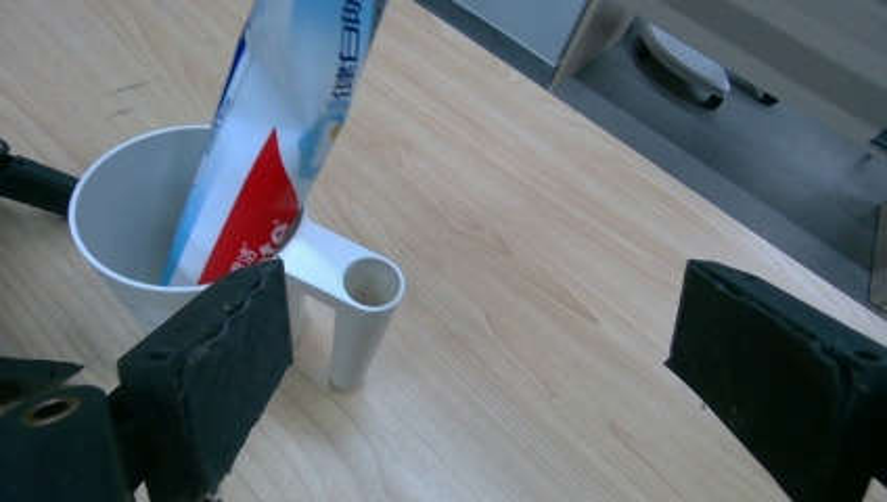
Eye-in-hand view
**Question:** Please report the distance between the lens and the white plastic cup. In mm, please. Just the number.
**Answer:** 174

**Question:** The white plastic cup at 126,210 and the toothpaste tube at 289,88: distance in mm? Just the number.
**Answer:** 92

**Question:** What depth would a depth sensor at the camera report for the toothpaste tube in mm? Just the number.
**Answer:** 133

